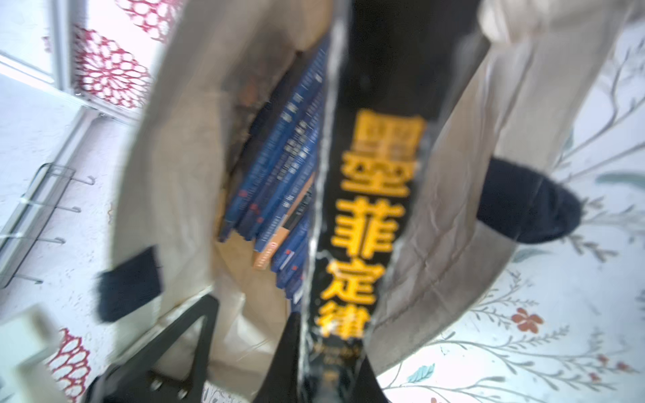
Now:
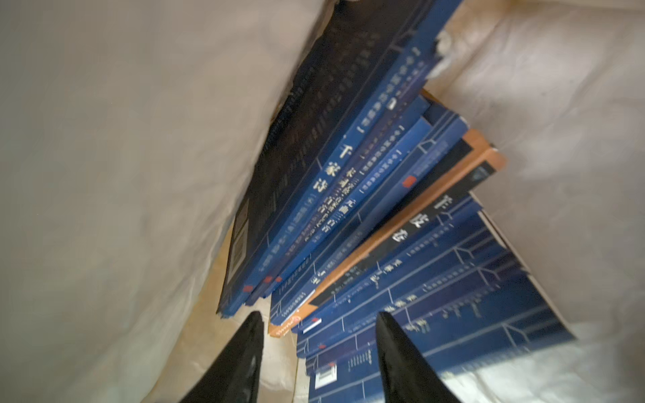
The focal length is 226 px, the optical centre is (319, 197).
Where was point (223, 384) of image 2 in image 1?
on the gripper
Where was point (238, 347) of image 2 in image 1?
on the gripper
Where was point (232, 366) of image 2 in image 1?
on the gripper
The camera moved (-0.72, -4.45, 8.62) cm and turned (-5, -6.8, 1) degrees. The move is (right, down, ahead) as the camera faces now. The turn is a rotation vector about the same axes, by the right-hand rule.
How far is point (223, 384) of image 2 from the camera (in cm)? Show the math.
Match in image 1: it moves with the camera, so can't triangulate
Depth by eye ≈ 6.3 cm
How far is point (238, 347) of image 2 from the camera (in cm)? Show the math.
Match in image 1: it moves with the camera, so can't triangulate
Depth by eye ≈ 7.5 cm
